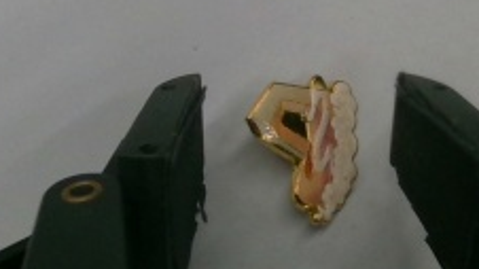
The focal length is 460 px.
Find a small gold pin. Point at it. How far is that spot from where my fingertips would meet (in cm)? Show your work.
Where the fingertips would meet: pixel (289, 115), depth ≈ 11.4 cm
Small gold pin: pixel (302, 117), depth ≈ 11.5 cm
Forward = object depth - fingertip depth = 11.5 - 11.4 = 0.1 cm
Right of the fingertips ≈ 0.3 cm
Down from the fingertips ≈ 0.1 cm
Straight-line distance = √(forward² + right² + down²) = √(0.1² + 0.3² + 0.1²) = 0.3 cm
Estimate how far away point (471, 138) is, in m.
0.07
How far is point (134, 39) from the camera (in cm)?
13.5
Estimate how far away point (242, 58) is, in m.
0.13
